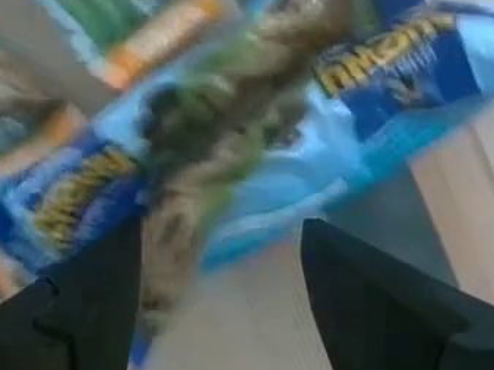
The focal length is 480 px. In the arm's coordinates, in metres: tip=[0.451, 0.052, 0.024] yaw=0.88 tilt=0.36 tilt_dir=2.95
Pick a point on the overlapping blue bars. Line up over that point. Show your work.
Overlapping blue bars: pixel (380, 81)
Where the gripper would land: (225, 231)
Gap right in the image ~ 0.035 m
Gap up in the image ~ 0.036 m
Image right, in the arm's axes = (cos(yaw), sin(yaw)) = (cos(0.88), sin(0.88)) = (0.637, 0.771)
Image up, in the arm's axes = (-sin(yaw), cos(yaw)) = (-0.771, 0.637)
Move = gap right * image right + gap up * image up = 0.035 * (0.637, 0.771) + 0.036 * (-0.771, 0.637) = (-0.005, 0.050) m
Target = tip + move = (0.451, 0.052) + (-0.005, 0.050) = (0.446, 0.102) m
Distance to move = sqrt((-0.005)**2 + 0.050**2) = 0.050 m
Lined up to begin with (within 0.02 m)? 0.050 >= 0.02, so no
